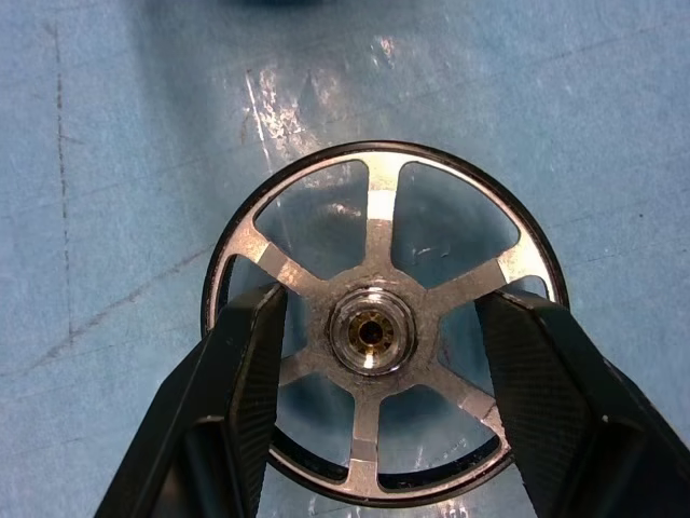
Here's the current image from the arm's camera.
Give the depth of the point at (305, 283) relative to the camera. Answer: ~10.1 cm
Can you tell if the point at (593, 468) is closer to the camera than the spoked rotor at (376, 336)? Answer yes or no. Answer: Yes
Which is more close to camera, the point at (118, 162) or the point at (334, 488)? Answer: The point at (334, 488)
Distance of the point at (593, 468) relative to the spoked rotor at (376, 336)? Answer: ~4.7 cm
